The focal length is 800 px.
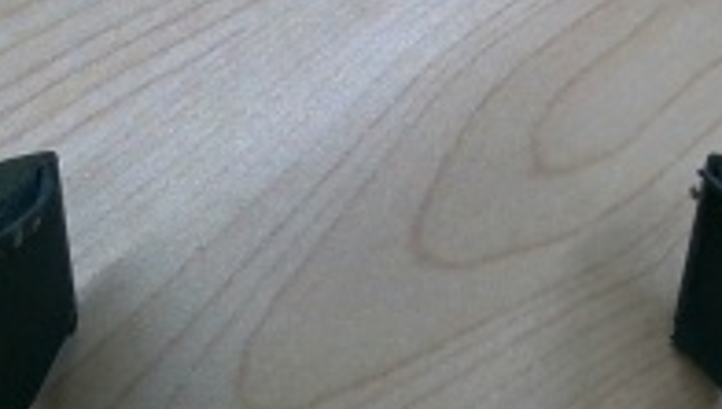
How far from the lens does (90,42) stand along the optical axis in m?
0.12

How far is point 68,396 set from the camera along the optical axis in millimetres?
95

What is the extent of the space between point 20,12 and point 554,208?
0.08 m

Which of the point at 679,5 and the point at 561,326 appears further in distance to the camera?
the point at 679,5

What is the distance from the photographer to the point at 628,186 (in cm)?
11.1

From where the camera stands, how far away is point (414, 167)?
111 mm

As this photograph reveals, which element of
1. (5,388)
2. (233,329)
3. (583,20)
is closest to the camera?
(5,388)

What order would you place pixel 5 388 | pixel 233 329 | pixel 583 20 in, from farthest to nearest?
pixel 583 20
pixel 233 329
pixel 5 388

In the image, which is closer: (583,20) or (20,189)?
(20,189)

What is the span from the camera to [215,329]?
0.325 feet

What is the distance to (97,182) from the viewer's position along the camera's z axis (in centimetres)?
10.7

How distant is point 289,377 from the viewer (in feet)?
0.32

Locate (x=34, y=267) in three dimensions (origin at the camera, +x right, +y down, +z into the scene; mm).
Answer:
(-33, 6, 79)

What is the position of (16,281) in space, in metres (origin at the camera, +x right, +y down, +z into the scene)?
(-0.033, 0.008, 0.075)

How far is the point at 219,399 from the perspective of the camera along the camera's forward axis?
95 millimetres

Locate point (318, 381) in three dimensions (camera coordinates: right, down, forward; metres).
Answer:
(-0.005, 0.022, 0.097)

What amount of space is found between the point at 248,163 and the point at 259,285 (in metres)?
0.02

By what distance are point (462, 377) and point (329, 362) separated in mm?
16

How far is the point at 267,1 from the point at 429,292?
5.2cm

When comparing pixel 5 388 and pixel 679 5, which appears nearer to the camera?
pixel 5 388

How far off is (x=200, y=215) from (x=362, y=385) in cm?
3.1

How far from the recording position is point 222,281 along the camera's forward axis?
0.10m

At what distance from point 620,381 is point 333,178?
45 millimetres
